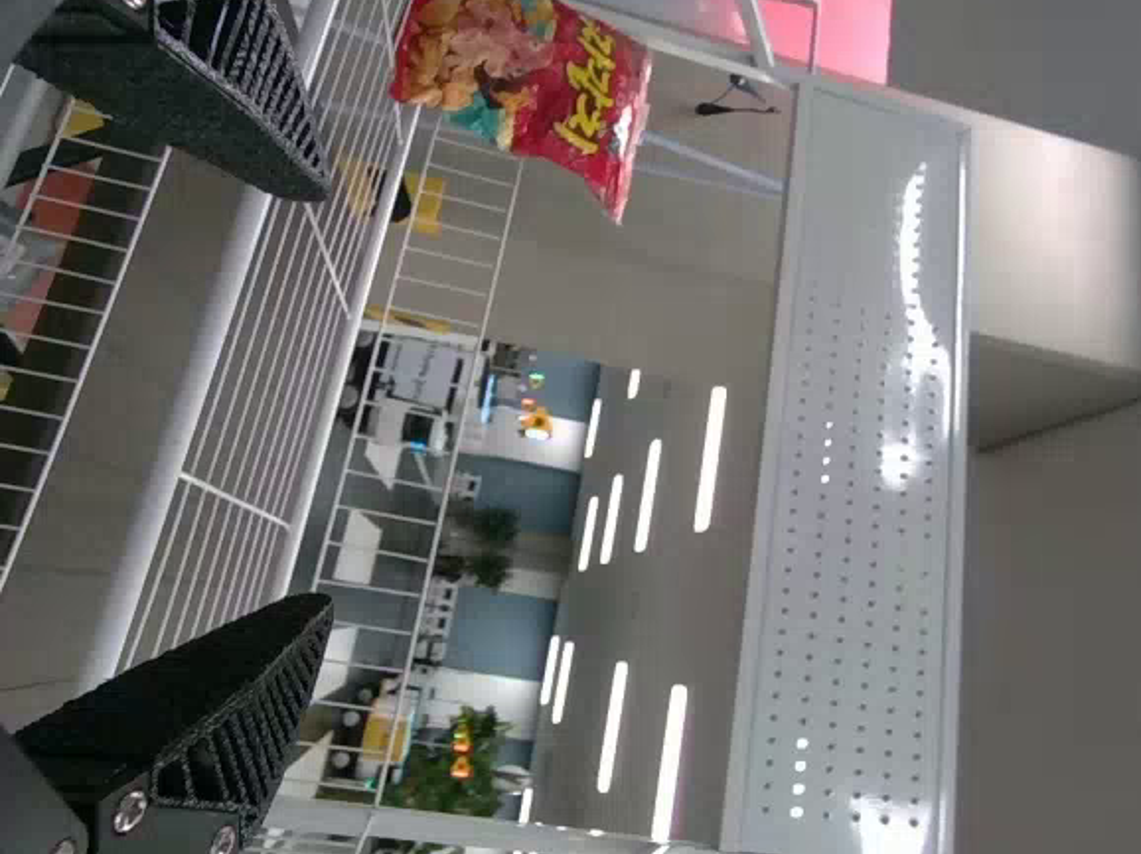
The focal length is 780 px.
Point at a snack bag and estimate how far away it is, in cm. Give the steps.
Location: (524, 71)
Opposite edges: (413, 3), (642, 131)
Size in the image = sqrt((642 - 413)**2 + (131 - 3)**2) = 262 px
Actual size ~ 21.3 cm
Depth = focal length * actual size / size in the image = 780 * 21.3 / 262 = 63.4 cm
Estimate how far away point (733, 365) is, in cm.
234.8
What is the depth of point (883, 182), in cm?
75.1
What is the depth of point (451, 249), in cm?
188.4
